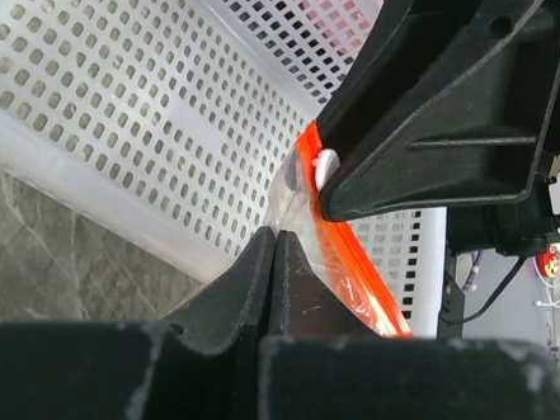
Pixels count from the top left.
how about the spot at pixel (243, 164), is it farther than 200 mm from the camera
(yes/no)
yes
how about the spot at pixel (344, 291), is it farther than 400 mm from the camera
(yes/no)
no
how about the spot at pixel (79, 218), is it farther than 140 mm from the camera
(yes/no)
yes
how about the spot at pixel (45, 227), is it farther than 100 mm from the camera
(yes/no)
yes
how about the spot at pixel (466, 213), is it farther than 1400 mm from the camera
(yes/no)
no
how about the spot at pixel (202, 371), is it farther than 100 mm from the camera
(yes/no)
no
